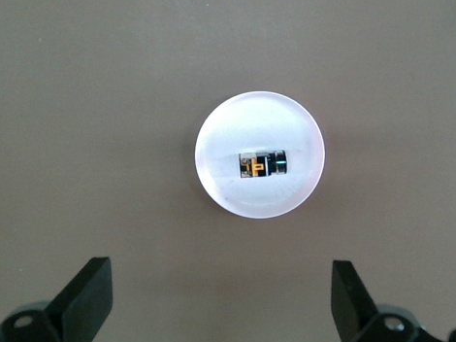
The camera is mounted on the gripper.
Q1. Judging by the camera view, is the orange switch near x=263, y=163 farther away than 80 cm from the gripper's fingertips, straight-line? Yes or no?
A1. No

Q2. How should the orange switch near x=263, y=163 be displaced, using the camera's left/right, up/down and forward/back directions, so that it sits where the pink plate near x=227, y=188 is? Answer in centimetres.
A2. 5.2 cm left, 4.0 cm down, 3.6 cm forward

